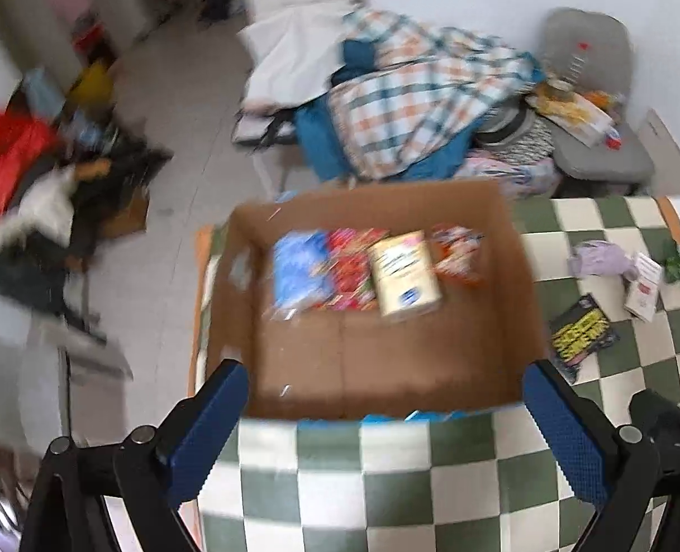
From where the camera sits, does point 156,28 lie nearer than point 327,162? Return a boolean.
false
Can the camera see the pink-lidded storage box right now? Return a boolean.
false
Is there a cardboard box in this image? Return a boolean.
true
